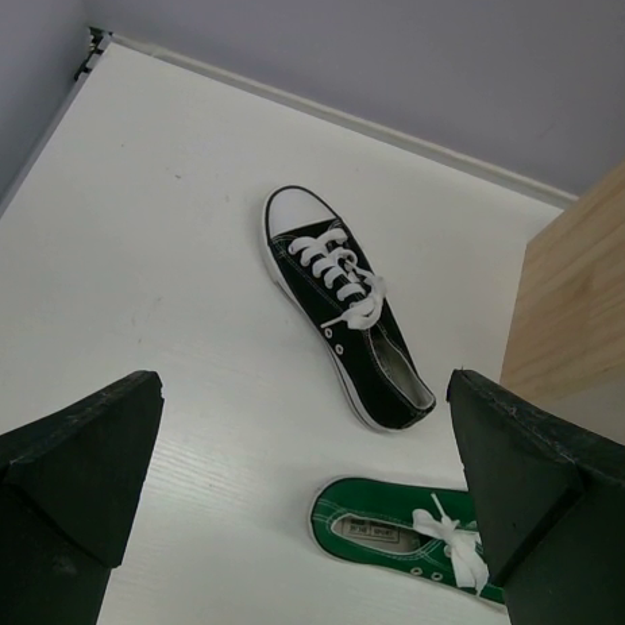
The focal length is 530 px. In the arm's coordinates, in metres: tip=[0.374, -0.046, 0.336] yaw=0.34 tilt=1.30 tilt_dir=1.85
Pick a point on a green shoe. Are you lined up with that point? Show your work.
Green shoe: pixel (365, 520)
Going straight down, the gripper lands at: (242, 492)
Error right in the image: about 0.088 m
Error up in the image: about -0.025 m
Image right, in the arm's axes = (cos(yaw), sin(yaw)) = (cos(0.34), sin(0.34)) = (0.943, 0.333)
Image up, in the arm's axes = (-sin(yaw), cos(yaw)) = (-0.333, 0.943)
Move = error right * image right + error up * image up = 0.088 * (0.943, 0.333) + (-0.025) * (-0.333, 0.943) = (0.091, 0.006) m
New position = tip + move = (0.374, -0.046) + (0.091, 0.006) = (0.465, -0.040) m
Length of the move = sqrt(0.091^2 + 0.006^2) = 0.091 m
Lined up (within 0.02 m)? 0.091 >= 0.02, so no
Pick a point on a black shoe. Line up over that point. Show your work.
Black shoe: pixel (316, 261)
Going straight down, the gripper lands at: (242, 492)
Error right in the image: about 0.050 m
Error up in the image: about 0.185 m
Image right, in the arm's axes = (cos(yaw), sin(yaw)) = (cos(0.34), sin(0.34)) = (0.943, 0.333)
Image up, in the arm's axes = (-sin(yaw), cos(yaw)) = (-0.333, 0.943)
Move = error right * image right + error up * image up = 0.050 * (0.943, 0.333) + 0.185 * (-0.333, 0.943) = (-0.014, 0.191) m
New position = tip + move = (0.374, -0.046) + (-0.014, 0.191) = (0.360, 0.145) m
Length of the move = sqrt((-0.014)^2 + 0.191^2) = 0.192 m
Lined up already (within 0.02 m)? 0.192 >= 0.02, so no
